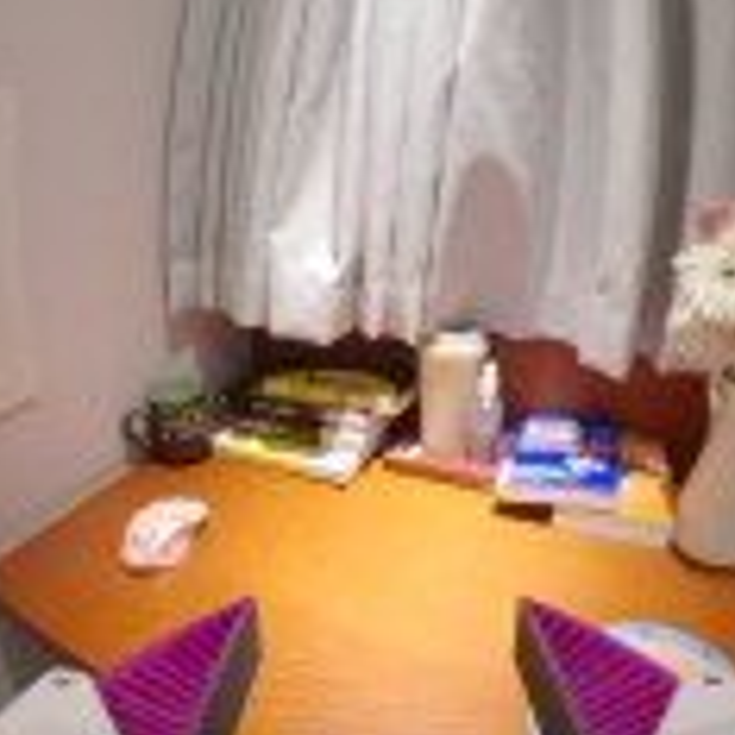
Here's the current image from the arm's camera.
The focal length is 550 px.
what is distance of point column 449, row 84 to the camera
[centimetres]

55cm.

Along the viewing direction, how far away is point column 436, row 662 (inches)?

17in.

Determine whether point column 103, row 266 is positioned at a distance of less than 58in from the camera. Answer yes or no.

Yes.

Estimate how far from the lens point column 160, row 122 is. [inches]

26in.

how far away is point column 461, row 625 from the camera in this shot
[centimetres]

46cm.

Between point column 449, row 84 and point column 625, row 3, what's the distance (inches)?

9in.

